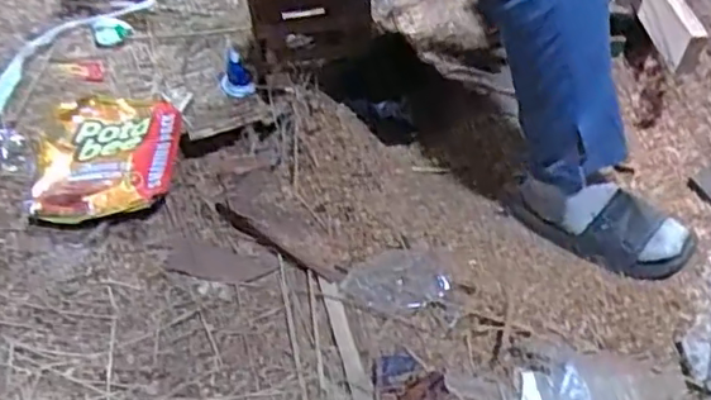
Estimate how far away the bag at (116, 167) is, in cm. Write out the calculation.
Edges: (37, 159), (177, 159)
Real size ≈ 22.9 cm
Apparent size = 177 - 37 = 140 px
Focal length ≈ 730 px
Depth = focal length × real size / apparent size = 730 × 22.9 / 140 = 119.4 cm
